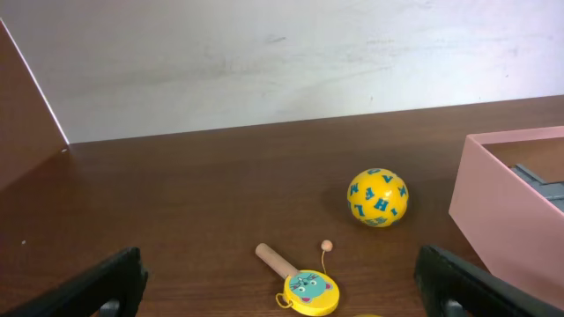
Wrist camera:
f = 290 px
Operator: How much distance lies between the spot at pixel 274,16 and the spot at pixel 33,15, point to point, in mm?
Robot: Around 480 mm.
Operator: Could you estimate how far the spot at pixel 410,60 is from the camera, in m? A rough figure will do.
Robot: Around 0.58 m.
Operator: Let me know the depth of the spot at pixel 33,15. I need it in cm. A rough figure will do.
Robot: Around 56 cm.
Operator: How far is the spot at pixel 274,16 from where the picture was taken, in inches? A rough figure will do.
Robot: Around 22 in.
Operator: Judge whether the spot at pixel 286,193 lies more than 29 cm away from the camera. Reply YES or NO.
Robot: YES.
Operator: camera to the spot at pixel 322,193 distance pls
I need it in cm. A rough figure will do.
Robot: Around 41 cm.
